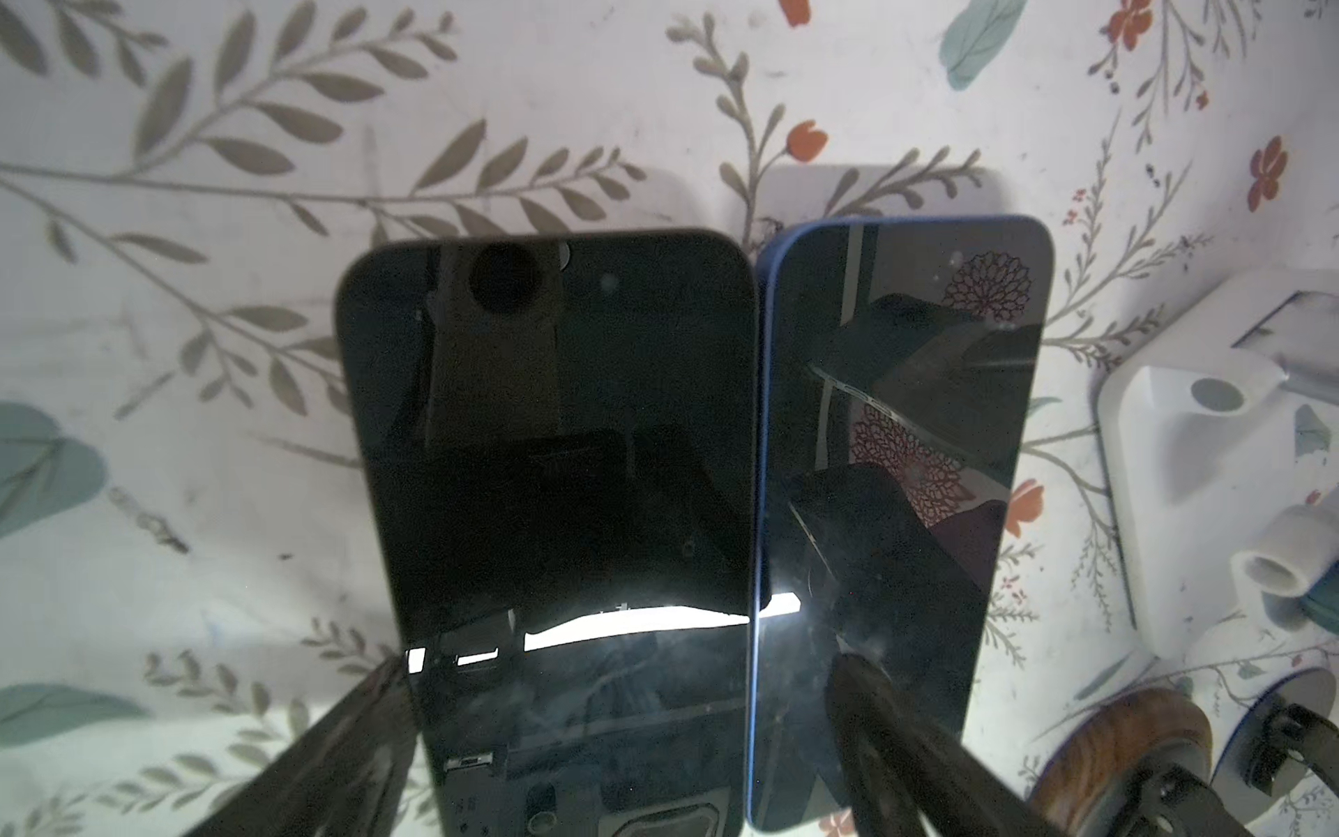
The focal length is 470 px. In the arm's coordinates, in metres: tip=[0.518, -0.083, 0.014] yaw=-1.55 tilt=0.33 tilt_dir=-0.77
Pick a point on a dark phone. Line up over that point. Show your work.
Dark phone: at (551, 367)
Where the gripper would land: (619, 660)
Offset right in the image ≈ -0.013 m
Offset up in the image ≈ 0.059 m
Image right, in the arm's axes = (cos(yaw), sin(yaw)) = (cos(-1.55), sin(-1.55)) = (0.021, -1.000)
Image up, in the arm's axes = (-sin(yaw), cos(yaw)) = (1.000, 0.021)
Move = offset right × image right + offset up × image up = -0.013 × (0.021, -1.000) + 0.059 × (1.000, 0.021) = (0.059, 0.014) m
New position = tip + move = (0.518, -0.083) + (0.059, 0.014) = (0.577, -0.069) m
Distance to move = √(0.059² + 0.014²) = 0.061 m
Lined up before moving (within 0.02 m)? 0.061 ≥ 0.02, so no
